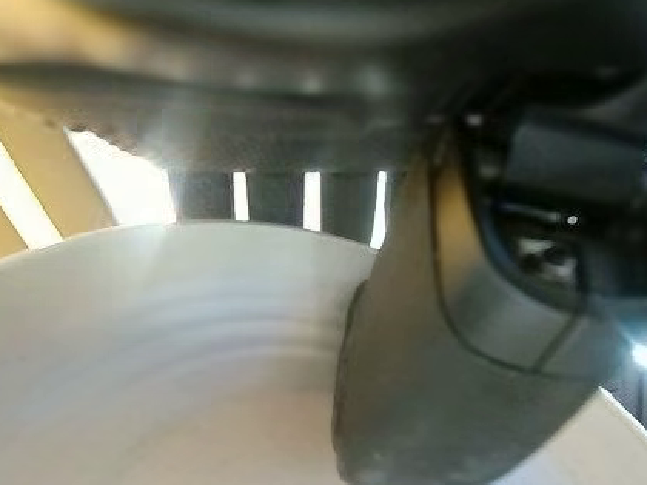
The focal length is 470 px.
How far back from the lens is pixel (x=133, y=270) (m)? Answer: About 0.094 metres
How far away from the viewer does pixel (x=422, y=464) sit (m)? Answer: About 0.077 metres
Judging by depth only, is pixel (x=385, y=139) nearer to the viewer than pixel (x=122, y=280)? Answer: Yes
